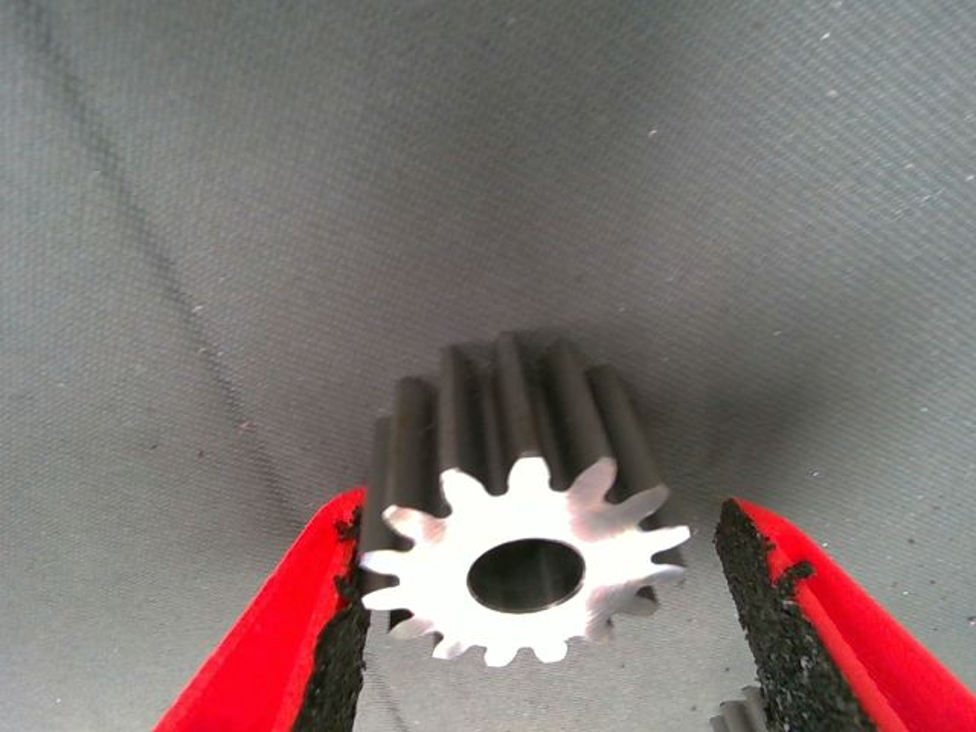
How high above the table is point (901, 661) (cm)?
4.0 cm.

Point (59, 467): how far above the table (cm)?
0.0 cm.

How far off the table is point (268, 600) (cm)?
2.5 cm.

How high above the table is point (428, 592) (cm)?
2.5 cm.

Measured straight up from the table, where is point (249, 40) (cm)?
0.0 cm.

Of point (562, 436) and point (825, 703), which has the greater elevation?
Point (825, 703).

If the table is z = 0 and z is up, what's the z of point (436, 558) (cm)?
2.4 cm.

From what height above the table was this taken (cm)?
6.9 cm.

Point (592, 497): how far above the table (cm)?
2.4 cm.

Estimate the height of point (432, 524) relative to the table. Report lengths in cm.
2.4 cm.

